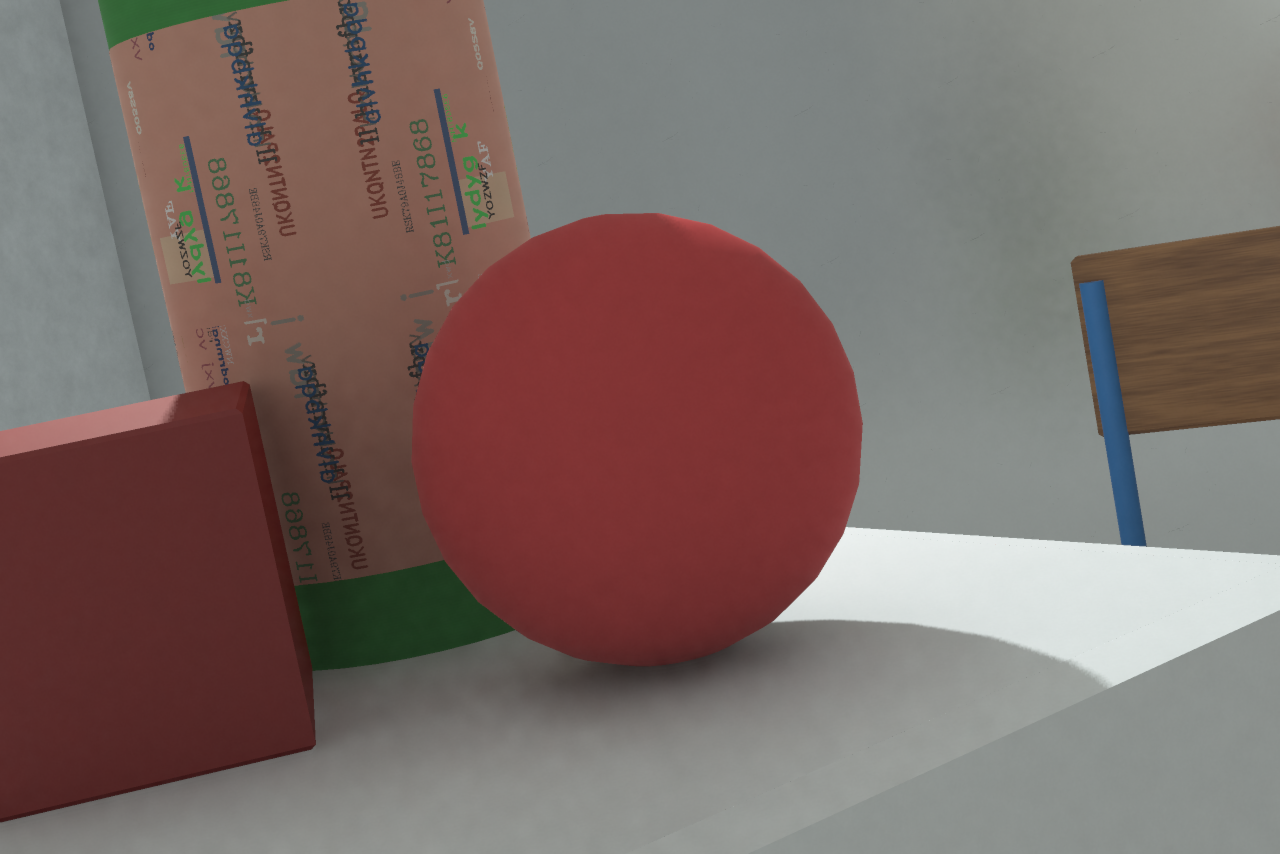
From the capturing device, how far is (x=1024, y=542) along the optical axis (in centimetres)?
32.8

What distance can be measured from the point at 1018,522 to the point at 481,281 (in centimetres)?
370.6

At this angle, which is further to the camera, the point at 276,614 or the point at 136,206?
the point at 136,206

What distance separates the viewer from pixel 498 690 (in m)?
0.299

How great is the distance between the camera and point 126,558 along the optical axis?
0.278m

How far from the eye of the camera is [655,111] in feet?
13.361

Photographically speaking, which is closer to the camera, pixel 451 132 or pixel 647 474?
pixel 647 474

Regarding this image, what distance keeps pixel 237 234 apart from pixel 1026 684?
150mm

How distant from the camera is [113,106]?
470.6 cm

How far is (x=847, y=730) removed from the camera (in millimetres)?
247

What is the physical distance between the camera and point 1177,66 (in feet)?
11.769

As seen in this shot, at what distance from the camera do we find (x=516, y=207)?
0.346 m

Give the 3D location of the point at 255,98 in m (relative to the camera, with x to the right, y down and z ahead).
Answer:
(-0.062, -0.053, 0.318)

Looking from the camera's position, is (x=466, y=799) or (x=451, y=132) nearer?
(x=466, y=799)

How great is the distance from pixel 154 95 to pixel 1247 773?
20.0cm

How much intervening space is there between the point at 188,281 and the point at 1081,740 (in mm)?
171

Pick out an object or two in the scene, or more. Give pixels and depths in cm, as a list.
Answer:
- ball (637,439): 26.1 cm

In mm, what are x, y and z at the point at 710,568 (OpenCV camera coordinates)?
(10, 19, 268)
